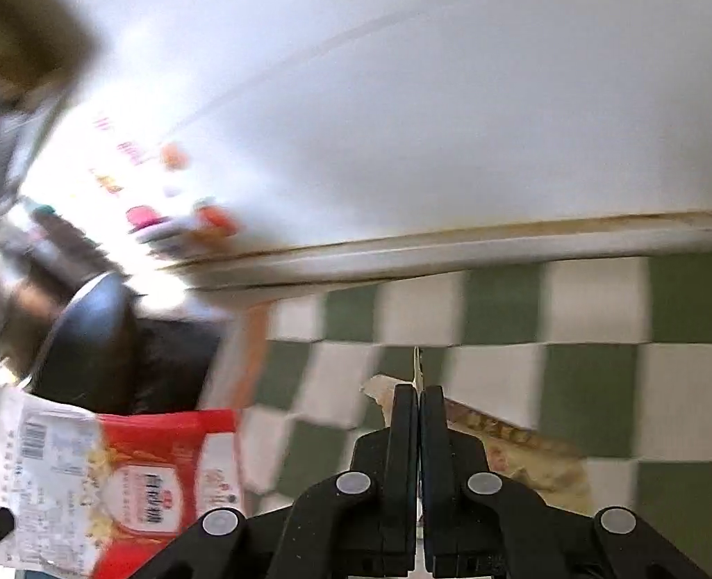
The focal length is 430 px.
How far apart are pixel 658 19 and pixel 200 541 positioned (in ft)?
0.951

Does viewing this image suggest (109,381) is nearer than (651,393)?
No

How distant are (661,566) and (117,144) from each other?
1.809 feet

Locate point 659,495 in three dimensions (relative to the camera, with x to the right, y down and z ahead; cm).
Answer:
(17.4, 12.5, 18.6)

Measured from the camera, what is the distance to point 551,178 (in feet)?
0.955

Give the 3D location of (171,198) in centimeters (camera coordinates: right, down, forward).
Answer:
(-23.1, -11.0, 49.1)

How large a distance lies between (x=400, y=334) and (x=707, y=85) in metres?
0.297

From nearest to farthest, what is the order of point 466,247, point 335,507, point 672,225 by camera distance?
point 335,507 < point 672,225 < point 466,247

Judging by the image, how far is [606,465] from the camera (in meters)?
0.214

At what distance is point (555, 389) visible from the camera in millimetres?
257

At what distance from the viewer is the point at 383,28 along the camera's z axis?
0.234 metres

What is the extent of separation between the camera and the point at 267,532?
7.1cm

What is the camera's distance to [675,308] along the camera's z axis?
0.232m

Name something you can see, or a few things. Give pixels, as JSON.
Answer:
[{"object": "flat tan wrapper", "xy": [523, 454]}]

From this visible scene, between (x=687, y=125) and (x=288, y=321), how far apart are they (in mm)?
397

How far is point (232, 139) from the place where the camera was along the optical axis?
14.55 inches

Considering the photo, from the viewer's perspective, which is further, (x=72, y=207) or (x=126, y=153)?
(x=72, y=207)

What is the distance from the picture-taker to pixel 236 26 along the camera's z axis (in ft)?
0.855
